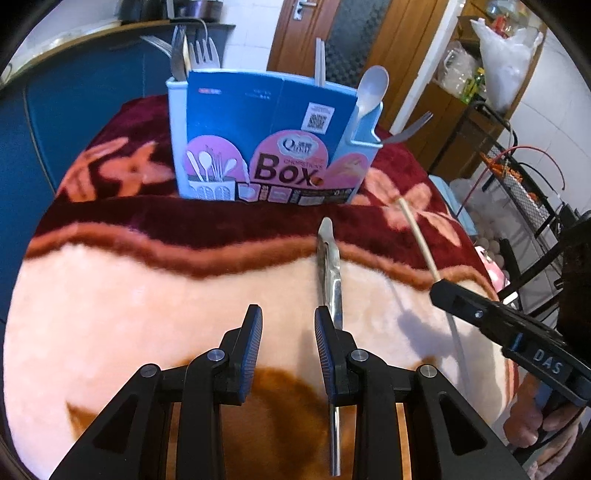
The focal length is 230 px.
how far apart the metal knife at (x=330, y=273) and the blue utensil box at (x=266, y=140)
(Unit: millimeters) Number only.
112
For this photo, is the spot at pixel (x=422, y=233) or the blue utensil box at (x=266, y=140) closer to the camera?
blue utensil box at (x=266, y=140)
What depth does the camera see the metal knife at (x=330, y=273) at in millimeters? Number only.
175
Between the spot at pixel (x=382, y=246) and the spot at pixel (x=161, y=196), which is further from where the shot was taken?
spot at pixel (x=382, y=246)
I'd like the distance from the camera to the spot at pixel (x=472, y=348). (Unit: millimeters) Number only.
165
is the spot at pixel (x=154, y=103) closer than 200 mm to the camera
Nope.
Which is the more distant of the spot at pixel (x=289, y=213) and the spot at pixel (x=166, y=307)?
spot at pixel (x=289, y=213)
how far apart the spot at pixel (x=422, y=233) and the spot at pixel (x=382, y=246)
(Unit: millimeters) Number only.
76
